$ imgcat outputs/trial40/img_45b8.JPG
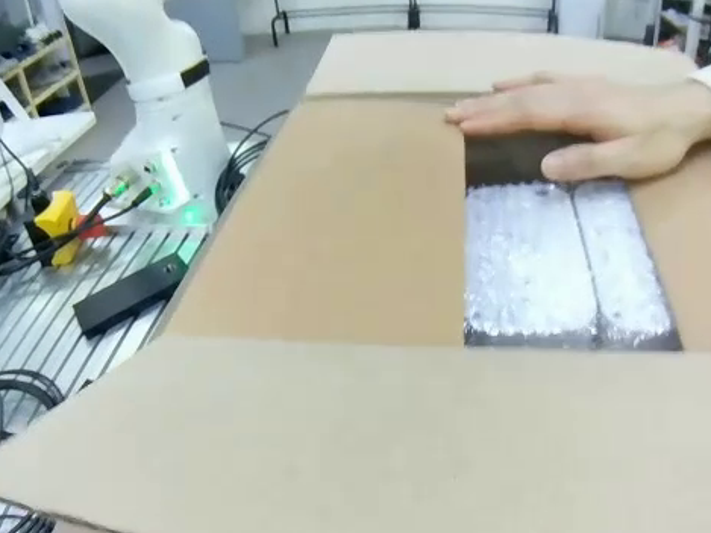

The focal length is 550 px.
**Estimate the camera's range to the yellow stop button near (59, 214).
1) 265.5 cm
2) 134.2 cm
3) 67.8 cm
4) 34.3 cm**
3) 67.8 cm

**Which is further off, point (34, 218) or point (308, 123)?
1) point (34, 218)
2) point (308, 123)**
1) point (34, 218)

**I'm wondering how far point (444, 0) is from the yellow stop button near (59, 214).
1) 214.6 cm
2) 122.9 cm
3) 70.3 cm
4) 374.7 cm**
4) 374.7 cm

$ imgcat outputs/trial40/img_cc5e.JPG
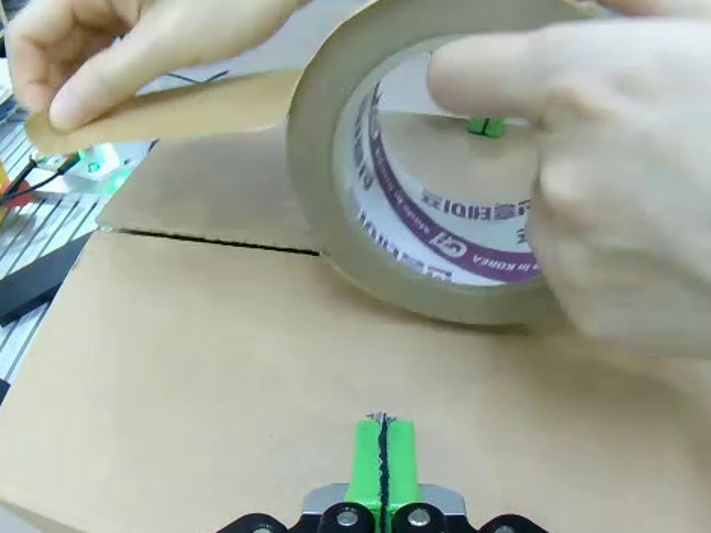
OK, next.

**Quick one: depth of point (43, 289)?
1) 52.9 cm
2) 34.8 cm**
1) 52.9 cm

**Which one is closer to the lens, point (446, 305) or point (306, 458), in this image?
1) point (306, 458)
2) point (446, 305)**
1) point (306, 458)

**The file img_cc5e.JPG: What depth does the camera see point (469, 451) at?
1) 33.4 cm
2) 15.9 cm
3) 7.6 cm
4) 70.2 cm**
2) 15.9 cm

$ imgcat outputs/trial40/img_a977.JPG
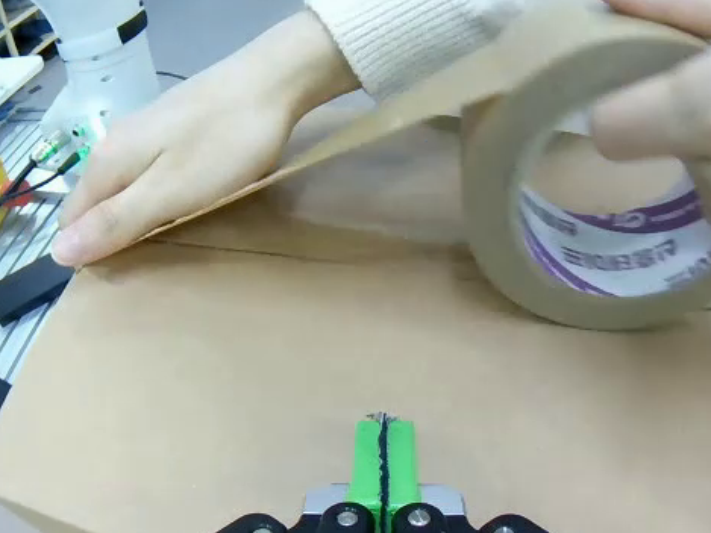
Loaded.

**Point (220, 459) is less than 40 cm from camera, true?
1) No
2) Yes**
2) Yes

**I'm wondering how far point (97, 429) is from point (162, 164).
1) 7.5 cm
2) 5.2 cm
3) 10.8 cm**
3) 10.8 cm

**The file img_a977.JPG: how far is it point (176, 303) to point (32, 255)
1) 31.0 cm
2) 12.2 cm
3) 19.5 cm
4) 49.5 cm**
4) 49.5 cm

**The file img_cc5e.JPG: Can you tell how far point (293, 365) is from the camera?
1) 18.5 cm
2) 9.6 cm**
1) 18.5 cm

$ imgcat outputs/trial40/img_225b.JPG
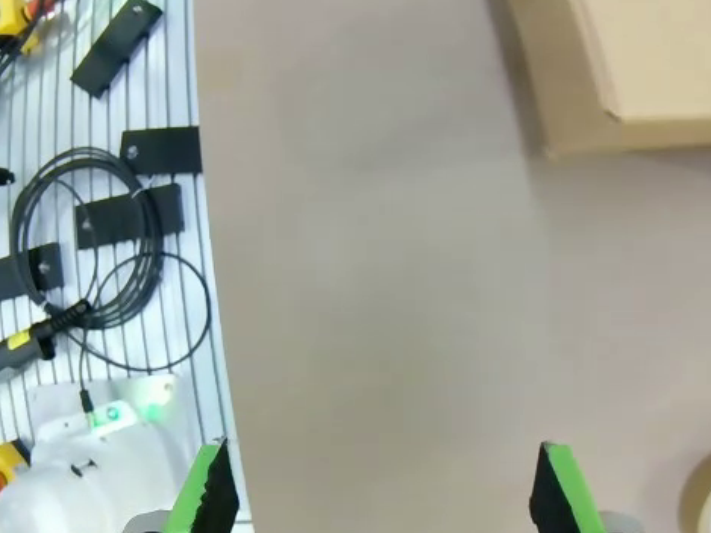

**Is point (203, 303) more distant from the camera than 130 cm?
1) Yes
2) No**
2) No

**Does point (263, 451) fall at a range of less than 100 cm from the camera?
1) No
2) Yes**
2) Yes

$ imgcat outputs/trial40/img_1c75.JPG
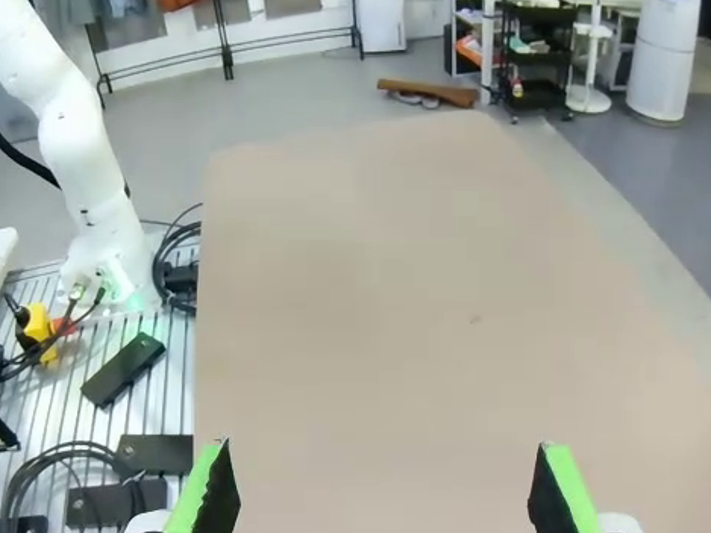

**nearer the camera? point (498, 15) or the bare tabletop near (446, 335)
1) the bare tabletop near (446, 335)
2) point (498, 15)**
1) the bare tabletop near (446, 335)

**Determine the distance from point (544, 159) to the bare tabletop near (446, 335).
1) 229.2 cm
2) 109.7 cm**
1) 229.2 cm

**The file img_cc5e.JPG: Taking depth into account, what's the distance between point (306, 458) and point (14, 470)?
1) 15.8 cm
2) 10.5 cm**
2) 10.5 cm

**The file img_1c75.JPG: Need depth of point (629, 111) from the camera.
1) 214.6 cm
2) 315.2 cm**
2) 315.2 cm

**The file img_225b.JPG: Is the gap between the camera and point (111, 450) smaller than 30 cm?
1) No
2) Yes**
1) No

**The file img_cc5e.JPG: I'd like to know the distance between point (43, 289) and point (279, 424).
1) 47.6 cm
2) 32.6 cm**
1) 47.6 cm

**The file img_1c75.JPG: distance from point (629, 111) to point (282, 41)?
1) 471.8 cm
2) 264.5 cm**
2) 264.5 cm

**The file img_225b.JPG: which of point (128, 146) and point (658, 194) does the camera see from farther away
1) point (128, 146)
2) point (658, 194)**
1) point (128, 146)

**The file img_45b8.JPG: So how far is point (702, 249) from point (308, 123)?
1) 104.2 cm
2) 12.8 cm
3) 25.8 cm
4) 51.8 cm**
3) 25.8 cm

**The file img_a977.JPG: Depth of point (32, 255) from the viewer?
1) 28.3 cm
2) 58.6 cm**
2) 58.6 cm

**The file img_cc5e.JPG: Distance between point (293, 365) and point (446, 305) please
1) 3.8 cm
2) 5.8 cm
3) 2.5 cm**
2) 5.8 cm

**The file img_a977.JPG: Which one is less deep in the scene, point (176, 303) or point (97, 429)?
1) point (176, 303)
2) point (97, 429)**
2) point (97, 429)

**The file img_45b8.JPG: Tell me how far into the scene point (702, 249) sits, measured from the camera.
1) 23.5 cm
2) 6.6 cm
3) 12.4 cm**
1) 23.5 cm

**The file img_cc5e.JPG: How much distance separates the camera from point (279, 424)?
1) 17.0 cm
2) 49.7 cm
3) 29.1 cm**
1) 17.0 cm

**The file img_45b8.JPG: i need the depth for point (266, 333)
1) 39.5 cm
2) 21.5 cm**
2) 21.5 cm

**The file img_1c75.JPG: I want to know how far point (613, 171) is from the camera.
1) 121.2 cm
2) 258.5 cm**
2) 258.5 cm

